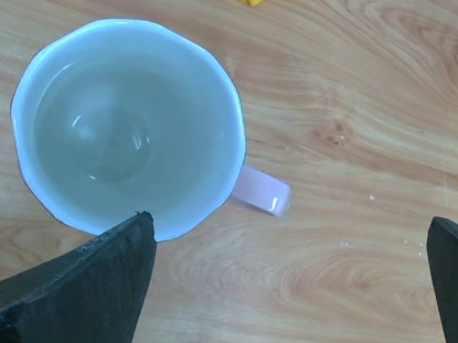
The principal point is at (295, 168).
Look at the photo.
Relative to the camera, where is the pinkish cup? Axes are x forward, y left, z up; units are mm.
(271, 94, 26)

